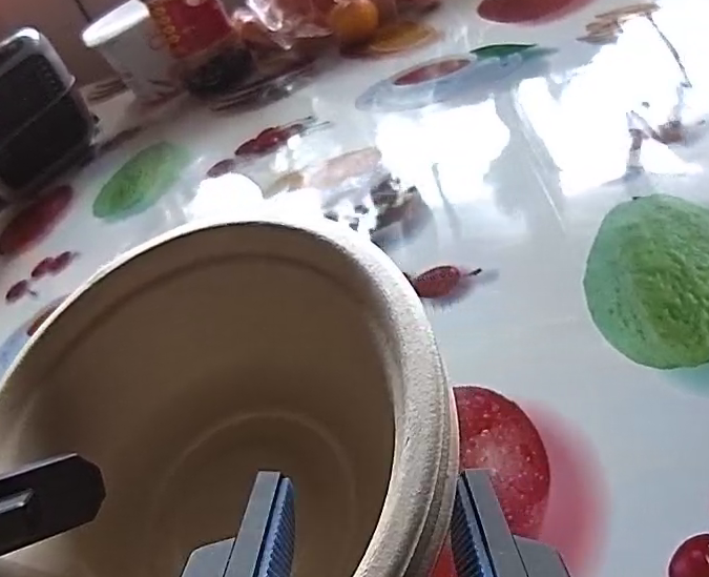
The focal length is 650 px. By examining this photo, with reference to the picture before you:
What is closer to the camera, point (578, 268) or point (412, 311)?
point (412, 311)

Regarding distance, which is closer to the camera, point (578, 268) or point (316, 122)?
point (578, 268)

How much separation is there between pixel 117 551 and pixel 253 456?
0.048m

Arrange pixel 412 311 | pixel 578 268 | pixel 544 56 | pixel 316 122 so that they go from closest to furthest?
pixel 412 311 → pixel 578 268 → pixel 544 56 → pixel 316 122

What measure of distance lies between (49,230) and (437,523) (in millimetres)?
460

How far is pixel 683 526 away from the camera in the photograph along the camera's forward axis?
0.530ft

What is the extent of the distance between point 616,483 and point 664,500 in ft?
0.054

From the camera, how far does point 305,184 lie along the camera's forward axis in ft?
1.204

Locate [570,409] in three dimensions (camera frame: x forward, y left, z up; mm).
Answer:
(206, -72, -40)

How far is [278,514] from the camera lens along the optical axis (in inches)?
4.10

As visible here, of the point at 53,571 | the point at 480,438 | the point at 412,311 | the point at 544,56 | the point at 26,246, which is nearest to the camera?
the point at 412,311

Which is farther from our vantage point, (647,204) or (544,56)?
(544,56)

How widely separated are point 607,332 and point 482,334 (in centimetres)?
4.8

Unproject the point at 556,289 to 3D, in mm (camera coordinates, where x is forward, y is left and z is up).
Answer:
(244, -79, 0)

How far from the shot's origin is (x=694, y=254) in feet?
0.745

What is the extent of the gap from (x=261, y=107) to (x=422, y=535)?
1.382 ft

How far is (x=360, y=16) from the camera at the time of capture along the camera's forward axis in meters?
0.482

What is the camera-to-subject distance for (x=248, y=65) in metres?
0.537

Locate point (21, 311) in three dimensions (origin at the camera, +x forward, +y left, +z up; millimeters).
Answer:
(401, 227, -13)

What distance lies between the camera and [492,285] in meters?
0.259

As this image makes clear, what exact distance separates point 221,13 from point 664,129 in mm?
378

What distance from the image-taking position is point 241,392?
17.7cm

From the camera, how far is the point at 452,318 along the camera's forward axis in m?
0.255
